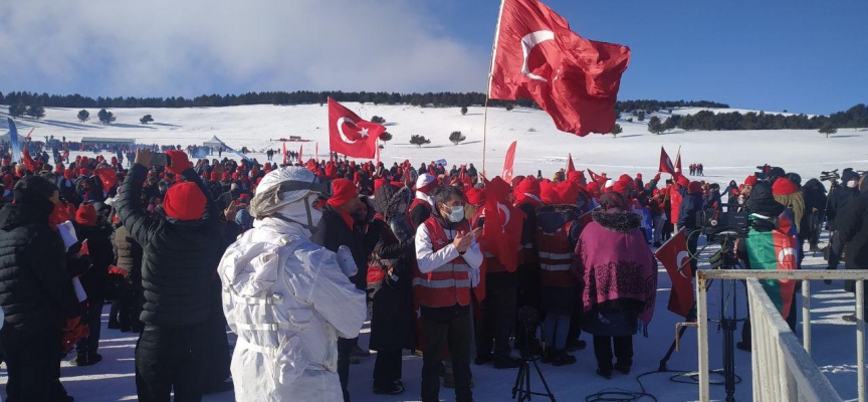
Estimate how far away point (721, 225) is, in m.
4.273
